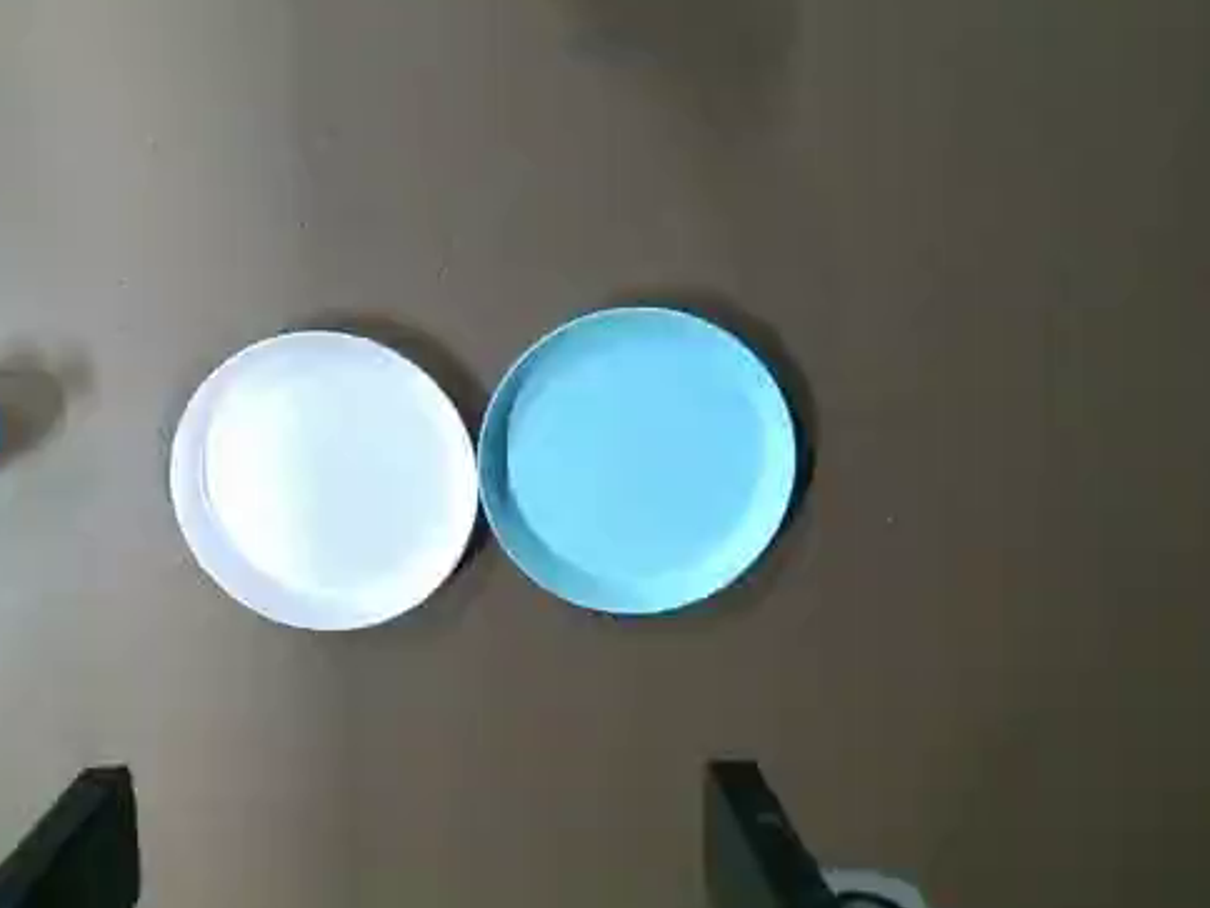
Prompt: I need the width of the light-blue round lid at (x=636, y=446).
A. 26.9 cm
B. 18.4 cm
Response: B. 18.4 cm

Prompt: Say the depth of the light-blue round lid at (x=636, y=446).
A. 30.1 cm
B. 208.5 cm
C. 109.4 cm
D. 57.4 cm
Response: D. 57.4 cm

